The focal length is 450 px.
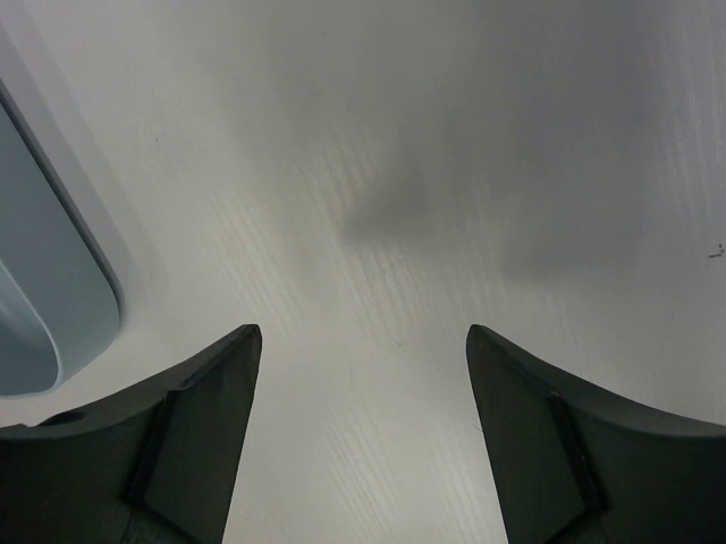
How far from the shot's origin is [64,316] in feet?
0.667

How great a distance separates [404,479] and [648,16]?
0.215m

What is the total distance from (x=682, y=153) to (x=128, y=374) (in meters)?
0.283

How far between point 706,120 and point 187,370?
156 millimetres

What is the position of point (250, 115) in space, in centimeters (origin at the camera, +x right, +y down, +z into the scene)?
(-4.4, -6.1, 16.6)

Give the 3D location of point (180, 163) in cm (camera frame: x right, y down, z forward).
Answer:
(-7.8, -4.7, 18.4)

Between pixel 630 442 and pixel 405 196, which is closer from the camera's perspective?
pixel 630 442

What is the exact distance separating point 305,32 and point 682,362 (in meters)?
0.176

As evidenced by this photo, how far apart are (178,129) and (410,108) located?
0.095 meters

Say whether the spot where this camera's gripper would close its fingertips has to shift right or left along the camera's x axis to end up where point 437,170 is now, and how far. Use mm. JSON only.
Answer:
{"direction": "right", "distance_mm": 26}

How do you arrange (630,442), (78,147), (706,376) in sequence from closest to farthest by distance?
(630,442), (706,376), (78,147)

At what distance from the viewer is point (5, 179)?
191 millimetres

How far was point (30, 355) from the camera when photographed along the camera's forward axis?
0.252 metres

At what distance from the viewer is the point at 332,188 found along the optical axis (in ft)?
0.556

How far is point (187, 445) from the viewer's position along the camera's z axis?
90mm

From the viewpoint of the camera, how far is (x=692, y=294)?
148 millimetres

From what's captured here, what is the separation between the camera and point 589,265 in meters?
0.154

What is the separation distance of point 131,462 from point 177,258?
0.503 ft

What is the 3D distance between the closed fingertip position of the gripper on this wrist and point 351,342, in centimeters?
5.2

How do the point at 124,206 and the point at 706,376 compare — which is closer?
the point at 706,376

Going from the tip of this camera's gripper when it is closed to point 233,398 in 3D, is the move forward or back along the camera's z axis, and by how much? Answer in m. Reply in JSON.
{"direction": "back", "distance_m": 0.030}

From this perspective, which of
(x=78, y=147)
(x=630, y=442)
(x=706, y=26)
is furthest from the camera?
(x=78, y=147)

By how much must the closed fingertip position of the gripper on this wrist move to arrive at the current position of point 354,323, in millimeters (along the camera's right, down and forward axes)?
(-4, 1, 45)

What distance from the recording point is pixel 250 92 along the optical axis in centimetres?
16.2

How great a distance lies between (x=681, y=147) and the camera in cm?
13.1

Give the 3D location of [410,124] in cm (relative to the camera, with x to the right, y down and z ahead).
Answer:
(1.4, -5.2, 15.1)
